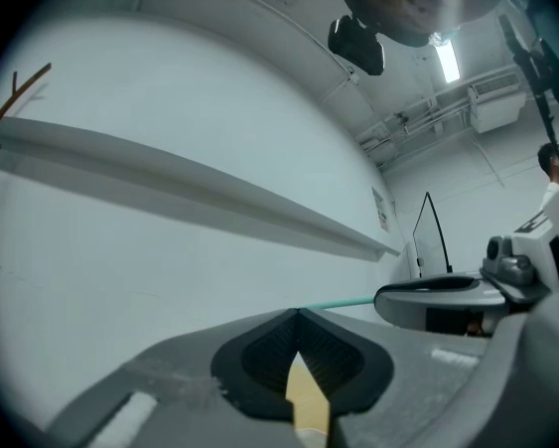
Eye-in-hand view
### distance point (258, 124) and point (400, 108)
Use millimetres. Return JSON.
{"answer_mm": 1947}

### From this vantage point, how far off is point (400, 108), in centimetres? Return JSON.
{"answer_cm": 126.9}

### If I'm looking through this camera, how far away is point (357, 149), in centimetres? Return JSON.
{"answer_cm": 177.6}

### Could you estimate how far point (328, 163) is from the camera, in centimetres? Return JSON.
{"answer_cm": 101.0}

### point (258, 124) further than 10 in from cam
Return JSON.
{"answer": true}

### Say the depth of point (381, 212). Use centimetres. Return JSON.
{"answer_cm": 156.9}

